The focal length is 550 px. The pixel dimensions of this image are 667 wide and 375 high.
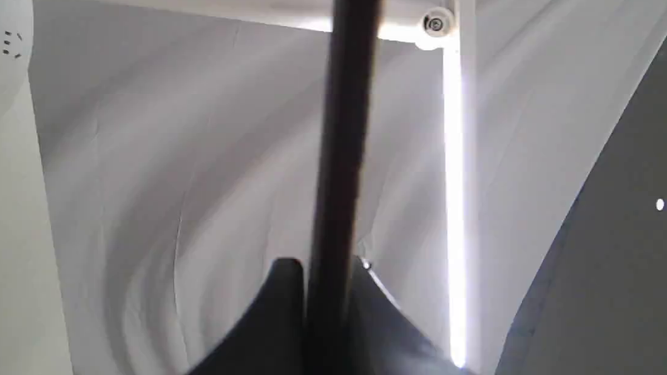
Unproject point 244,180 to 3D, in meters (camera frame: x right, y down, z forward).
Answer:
(-0.231, -0.018, 1.412)

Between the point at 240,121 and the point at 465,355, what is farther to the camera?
the point at 240,121

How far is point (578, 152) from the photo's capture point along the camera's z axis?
1.354 meters

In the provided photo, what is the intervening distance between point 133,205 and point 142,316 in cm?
38.9

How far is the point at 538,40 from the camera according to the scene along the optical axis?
122.8cm

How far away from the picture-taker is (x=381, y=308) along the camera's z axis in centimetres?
9.4

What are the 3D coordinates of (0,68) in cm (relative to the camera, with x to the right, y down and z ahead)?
(-22.6, -8.1, 36.0)

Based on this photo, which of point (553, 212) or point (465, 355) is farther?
point (553, 212)

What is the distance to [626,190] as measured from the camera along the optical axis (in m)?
2.687

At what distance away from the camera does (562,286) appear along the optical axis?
295.2 centimetres

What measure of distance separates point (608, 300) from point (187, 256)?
2.345 m

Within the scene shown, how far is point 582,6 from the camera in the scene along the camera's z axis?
1.181 meters

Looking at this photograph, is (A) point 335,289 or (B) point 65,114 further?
(B) point 65,114

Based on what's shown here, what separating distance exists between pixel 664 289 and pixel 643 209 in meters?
0.478

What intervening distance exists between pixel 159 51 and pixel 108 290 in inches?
29.88

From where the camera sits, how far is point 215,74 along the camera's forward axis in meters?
1.271

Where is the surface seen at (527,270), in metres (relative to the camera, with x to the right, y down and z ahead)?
(0.535, 0.229, 1.559)

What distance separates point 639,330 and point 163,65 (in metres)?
2.842

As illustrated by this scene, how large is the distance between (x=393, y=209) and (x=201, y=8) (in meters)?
1.175

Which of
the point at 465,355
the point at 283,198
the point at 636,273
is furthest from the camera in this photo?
the point at 636,273

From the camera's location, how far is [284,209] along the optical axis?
1.461 m

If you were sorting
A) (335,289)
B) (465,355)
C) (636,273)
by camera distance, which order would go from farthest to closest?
1. (636,273)
2. (465,355)
3. (335,289)

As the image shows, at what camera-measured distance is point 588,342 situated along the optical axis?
3.069 meters
